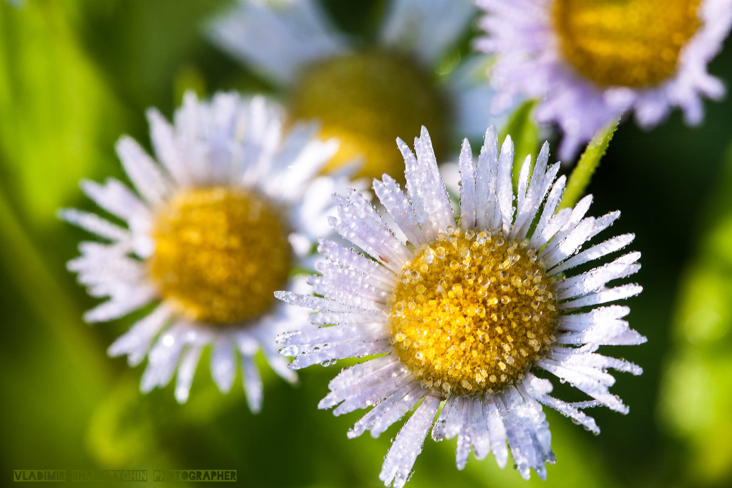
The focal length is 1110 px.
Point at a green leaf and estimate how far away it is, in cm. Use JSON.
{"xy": [588, 165], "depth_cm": 5.6}
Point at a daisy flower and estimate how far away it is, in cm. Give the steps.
Position in the image: (205, 239)
Endpoints: (149, 391), (256, 99)
Size in pixels = √((256 - 149)² + (391 - 99)²) = 311 px
Physical size ≈ 2.0 cm
Depth = focal length × physical size / size in pixels = 1110 × 2.0 / 311 = 7.1 cm
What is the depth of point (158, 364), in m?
0.07
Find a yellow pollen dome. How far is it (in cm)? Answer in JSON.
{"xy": [471, 312], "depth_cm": 5.5}
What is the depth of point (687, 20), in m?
0.07
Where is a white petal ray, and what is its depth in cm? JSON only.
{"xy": [426, 186], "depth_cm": 5.6}
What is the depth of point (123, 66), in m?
0.08
